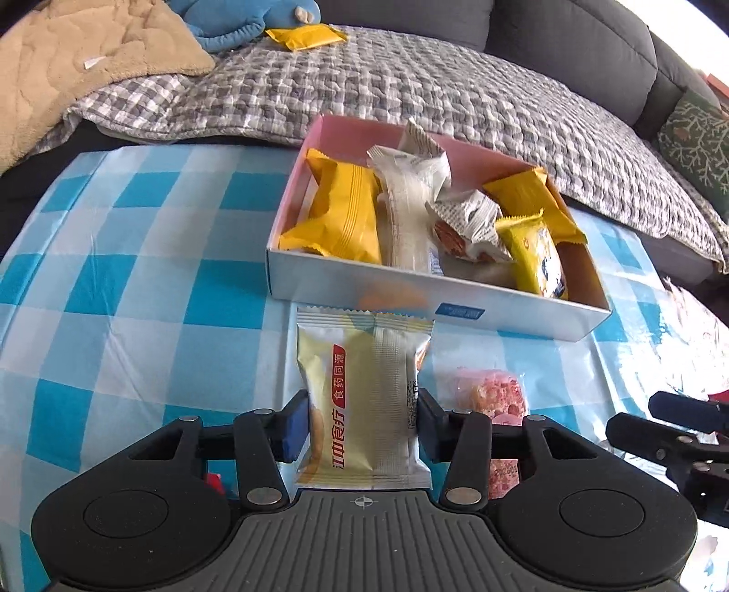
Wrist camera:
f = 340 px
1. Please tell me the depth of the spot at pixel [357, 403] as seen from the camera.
137 millimeters
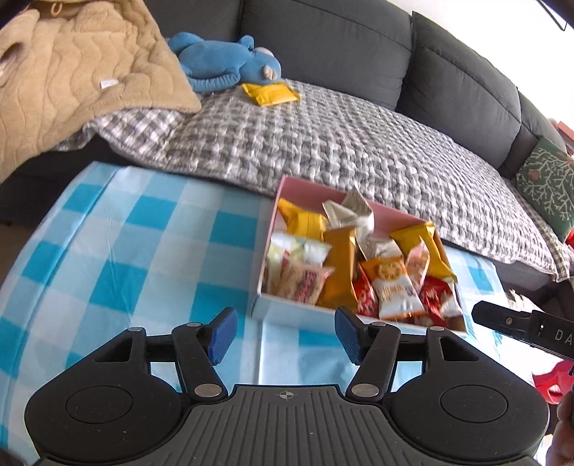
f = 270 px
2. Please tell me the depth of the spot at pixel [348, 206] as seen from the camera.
362 millimeters
